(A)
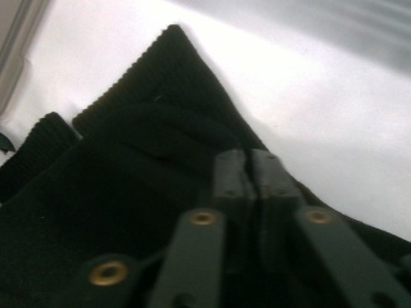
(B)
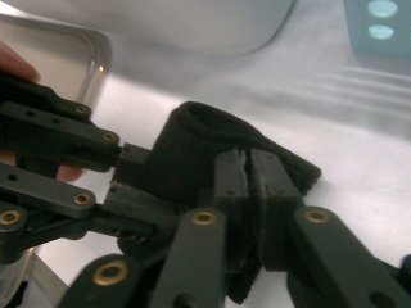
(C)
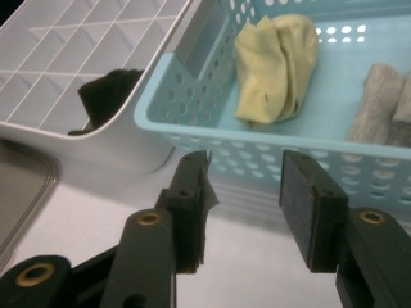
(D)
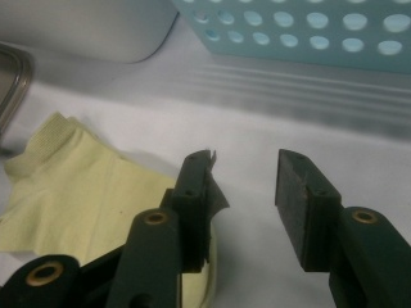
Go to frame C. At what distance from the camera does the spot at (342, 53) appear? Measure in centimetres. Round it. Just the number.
24
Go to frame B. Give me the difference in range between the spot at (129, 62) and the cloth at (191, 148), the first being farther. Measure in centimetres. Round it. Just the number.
10
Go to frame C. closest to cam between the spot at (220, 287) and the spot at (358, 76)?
spot at (220, 287)
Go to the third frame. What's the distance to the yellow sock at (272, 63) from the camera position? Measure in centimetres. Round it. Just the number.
20
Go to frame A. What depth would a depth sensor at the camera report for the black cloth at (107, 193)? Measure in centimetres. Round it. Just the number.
13
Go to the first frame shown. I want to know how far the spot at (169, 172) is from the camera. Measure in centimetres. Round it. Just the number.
11
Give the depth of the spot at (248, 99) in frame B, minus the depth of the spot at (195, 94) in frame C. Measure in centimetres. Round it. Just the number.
-7
